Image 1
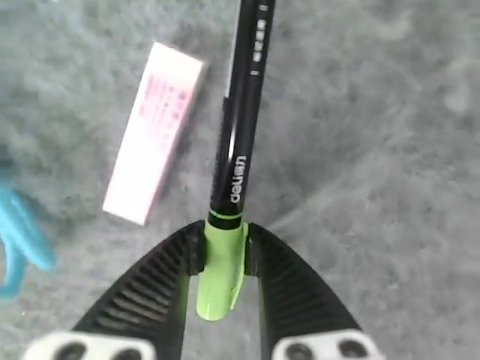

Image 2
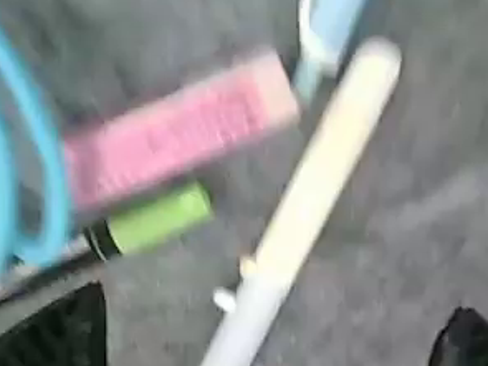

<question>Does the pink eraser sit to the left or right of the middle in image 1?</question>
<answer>left</answer>
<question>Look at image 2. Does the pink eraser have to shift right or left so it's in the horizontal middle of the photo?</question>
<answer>right</answer>
